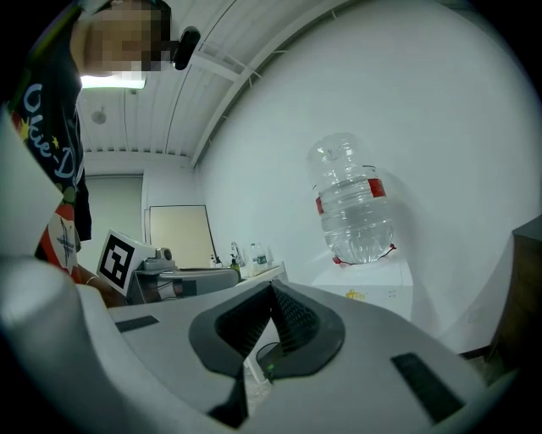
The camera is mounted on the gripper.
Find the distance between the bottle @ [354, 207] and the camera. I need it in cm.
32 centimeters.
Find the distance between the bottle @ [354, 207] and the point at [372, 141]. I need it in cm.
44 centimeters.
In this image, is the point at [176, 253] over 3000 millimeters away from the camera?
No.
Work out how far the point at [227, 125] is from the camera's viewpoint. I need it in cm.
140 centimeters.
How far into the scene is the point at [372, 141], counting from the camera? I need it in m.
0.47 meters.
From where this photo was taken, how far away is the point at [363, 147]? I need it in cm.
34 centimeters.
